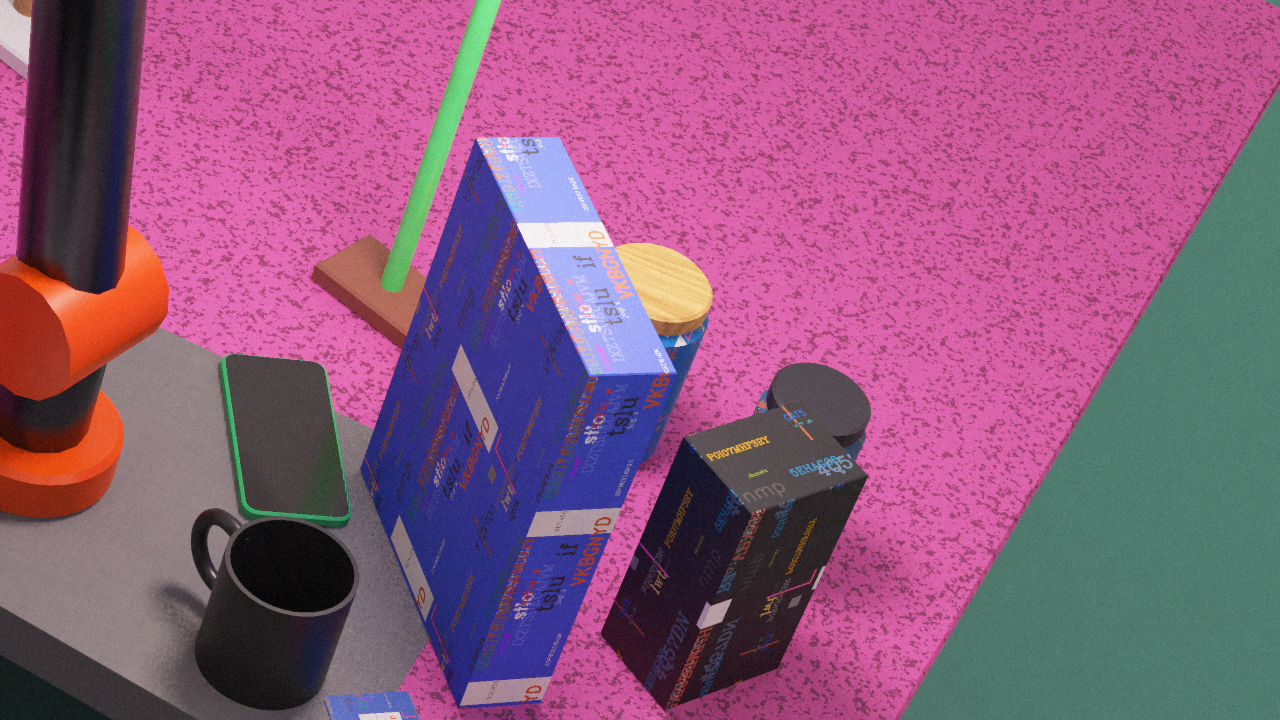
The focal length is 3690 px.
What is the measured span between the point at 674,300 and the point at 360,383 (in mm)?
214

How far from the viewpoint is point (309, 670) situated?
6.905 ft

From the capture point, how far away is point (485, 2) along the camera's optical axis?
2248 mm

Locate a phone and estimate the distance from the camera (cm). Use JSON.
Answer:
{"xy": [284, 439], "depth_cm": 227.5}

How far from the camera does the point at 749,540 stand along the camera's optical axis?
6.971ft

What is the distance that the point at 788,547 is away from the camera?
2.162m

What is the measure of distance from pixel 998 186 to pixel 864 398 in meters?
0.488

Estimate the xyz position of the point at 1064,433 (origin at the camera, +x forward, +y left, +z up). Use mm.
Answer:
(2524, -290, -50)

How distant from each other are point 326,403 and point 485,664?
0.824 ft

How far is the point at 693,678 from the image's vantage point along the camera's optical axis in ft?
7.233

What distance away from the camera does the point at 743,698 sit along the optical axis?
2.240 m

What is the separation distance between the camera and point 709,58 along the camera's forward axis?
8.948 feet

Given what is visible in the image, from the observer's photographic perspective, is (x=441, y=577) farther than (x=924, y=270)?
No

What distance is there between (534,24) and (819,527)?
0.653 meters

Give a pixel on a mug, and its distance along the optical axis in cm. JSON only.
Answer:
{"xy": [271, 607], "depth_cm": 206.4}

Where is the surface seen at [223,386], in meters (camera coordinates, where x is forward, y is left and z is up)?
(2.301, 0.260, -0.017)

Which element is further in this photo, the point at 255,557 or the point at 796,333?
the point at 796,333

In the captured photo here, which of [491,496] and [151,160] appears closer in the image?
[491,496]

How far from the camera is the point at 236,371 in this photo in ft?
7.570
